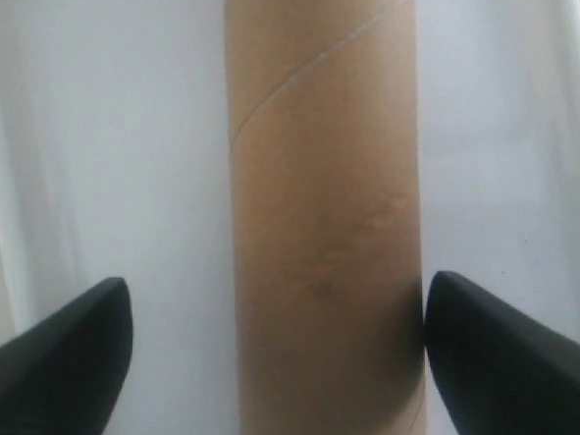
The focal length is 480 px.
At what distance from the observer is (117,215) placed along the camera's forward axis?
15.5cm

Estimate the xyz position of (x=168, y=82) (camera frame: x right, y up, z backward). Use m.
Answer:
(-0.040, 0.044, -0.158)

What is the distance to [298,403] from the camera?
0.11m

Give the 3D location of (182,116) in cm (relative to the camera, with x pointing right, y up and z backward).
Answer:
(-3.6, 3.3, -15.8)

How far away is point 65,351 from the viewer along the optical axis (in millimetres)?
85

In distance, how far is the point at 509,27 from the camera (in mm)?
171

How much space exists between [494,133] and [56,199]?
149mm

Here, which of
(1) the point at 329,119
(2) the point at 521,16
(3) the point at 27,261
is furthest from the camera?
(2) the point at 521,16

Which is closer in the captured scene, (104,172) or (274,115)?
(274,115)

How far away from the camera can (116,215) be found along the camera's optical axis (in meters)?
0.15

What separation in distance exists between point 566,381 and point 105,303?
0.08 meters

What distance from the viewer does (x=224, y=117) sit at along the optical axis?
160 millimetres

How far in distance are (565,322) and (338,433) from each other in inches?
4.16

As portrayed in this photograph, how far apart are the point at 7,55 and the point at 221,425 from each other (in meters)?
0.14

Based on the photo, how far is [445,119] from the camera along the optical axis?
170 millimetres

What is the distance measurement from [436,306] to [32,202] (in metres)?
0.12

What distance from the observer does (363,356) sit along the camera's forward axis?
0.367ft

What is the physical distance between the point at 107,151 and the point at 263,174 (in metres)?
0.07

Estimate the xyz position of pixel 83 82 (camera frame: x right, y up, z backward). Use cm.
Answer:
(-6.6, 4.3, -15.4)

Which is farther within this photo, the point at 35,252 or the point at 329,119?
the point at 35,252

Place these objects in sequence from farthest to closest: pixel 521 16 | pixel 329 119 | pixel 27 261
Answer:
pixel 521 16, pixel 27 261, pixel 329 119

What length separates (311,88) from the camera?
0.349 feet

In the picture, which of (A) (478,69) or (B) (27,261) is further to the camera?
(A) (478,69)
